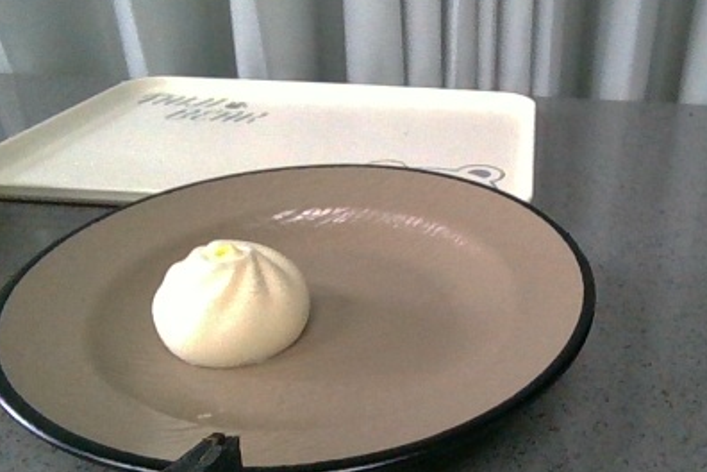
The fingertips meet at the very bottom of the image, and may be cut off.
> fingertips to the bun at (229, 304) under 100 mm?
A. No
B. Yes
A. No
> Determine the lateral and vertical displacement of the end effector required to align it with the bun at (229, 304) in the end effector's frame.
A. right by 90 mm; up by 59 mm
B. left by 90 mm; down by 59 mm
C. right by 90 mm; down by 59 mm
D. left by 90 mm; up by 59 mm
B. left by 90 mm; down by 59 mm
